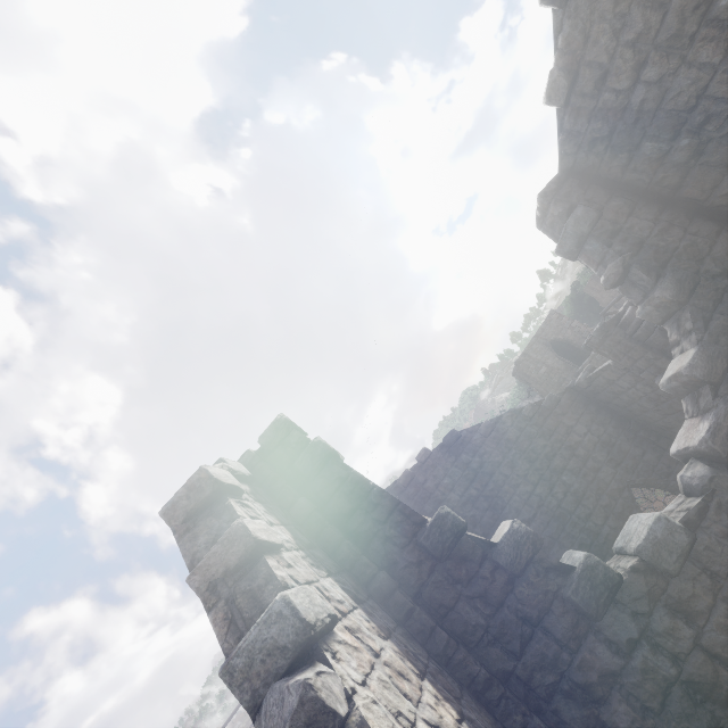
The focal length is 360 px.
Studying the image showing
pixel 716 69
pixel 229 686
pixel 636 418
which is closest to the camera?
pixel 229 686

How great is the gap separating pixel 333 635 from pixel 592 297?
302 feet

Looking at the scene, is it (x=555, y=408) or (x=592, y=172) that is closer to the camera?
(x=592, y=172)

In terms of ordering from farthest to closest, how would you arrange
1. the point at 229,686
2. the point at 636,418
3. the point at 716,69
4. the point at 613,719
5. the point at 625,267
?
1. the point at 636,418
2. the point at 625,267
3. the point at 716,69
4. the point at 613,719
5. the point at 229,686

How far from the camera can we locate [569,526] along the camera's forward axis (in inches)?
511

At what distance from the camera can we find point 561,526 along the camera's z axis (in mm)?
13023

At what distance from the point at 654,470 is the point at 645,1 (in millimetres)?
13676

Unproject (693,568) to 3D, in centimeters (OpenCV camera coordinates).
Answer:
(427, 264, 471)

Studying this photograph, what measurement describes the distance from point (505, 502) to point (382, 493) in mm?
9715

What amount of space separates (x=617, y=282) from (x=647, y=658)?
5.84 metres

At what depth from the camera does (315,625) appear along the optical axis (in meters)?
2.93

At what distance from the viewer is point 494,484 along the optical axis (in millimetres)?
14031

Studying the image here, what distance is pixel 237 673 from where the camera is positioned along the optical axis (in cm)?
284

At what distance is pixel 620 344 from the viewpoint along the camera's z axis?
1041cm

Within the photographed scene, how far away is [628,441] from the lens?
1371 centimetres

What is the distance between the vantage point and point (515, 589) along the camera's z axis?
5035 mm

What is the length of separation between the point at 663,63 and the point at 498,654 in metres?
8.88

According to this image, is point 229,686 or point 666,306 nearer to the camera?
point 229,686

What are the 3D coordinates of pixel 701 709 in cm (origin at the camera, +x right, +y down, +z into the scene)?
(389, 398, 420)

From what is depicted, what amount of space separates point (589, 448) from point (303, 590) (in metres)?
14.0

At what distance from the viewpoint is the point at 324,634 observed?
10.0 feet

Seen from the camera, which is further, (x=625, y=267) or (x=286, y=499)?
(x=625, y=267)

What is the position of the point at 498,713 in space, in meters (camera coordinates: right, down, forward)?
(1.61, 4.18, 4.35)
